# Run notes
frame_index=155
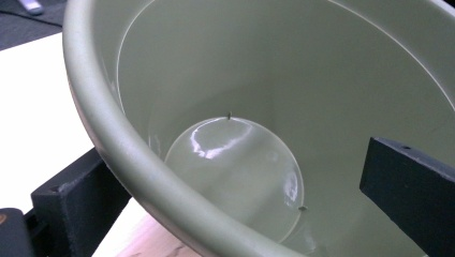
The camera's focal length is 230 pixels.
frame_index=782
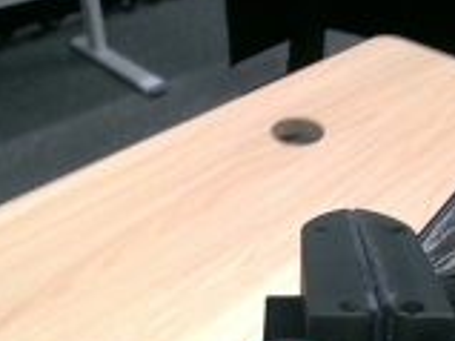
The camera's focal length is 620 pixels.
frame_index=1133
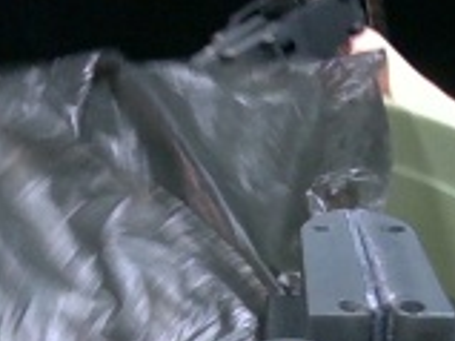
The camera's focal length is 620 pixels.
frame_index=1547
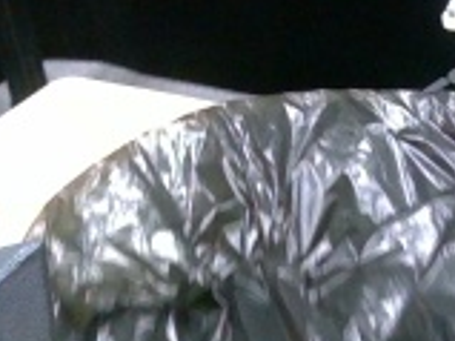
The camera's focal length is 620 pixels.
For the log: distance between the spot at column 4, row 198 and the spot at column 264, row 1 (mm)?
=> 954 millimetres
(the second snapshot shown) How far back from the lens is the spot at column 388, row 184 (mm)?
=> 512 millimetres
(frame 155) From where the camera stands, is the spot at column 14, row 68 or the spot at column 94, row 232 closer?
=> The spot at column 94, row 232
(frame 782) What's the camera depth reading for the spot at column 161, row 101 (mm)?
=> 2030 millimetres
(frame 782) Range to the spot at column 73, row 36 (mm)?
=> 2473 millimetres
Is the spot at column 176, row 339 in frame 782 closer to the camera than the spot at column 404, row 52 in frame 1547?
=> Yes
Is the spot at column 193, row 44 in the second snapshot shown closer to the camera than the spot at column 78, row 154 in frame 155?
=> No
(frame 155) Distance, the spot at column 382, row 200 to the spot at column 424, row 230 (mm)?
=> 14 millimetres
